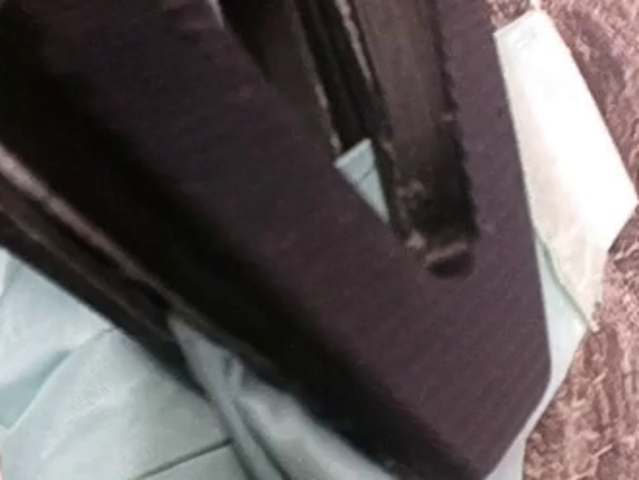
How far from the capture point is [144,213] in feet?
0.103

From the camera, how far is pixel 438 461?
0.140 ft

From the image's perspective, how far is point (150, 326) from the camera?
4.3 centimetres

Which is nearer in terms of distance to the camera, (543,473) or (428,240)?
(428,240)

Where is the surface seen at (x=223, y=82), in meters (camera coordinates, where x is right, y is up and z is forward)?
(-0.005, 0.008, 0.032)

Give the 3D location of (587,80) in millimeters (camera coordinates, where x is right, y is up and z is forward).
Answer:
(79, 47, 180)

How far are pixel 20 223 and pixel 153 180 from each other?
1.5cm

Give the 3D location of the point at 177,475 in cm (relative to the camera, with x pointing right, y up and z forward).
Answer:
(-1.0, -1.7, 4.6)

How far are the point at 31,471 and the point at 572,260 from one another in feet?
0.192

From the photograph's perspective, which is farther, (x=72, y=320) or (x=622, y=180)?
(x=622, y=180)

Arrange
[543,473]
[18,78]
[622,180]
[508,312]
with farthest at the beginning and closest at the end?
[543,473], [622,180], [508,312], [18,78]

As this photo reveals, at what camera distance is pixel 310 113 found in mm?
56

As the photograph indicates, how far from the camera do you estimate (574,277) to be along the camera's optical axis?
68mm

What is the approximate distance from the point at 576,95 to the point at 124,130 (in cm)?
6.8

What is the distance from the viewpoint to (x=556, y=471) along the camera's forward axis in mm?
132

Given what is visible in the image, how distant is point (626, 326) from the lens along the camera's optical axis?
0.503 feet

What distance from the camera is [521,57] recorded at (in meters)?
0.075

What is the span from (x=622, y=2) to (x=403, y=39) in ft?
0.646

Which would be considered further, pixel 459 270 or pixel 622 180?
pixel 622 180

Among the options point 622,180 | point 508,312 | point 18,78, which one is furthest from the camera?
point 622,180

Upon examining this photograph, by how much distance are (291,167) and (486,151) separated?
2.0cm

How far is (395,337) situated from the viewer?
40 millimetres
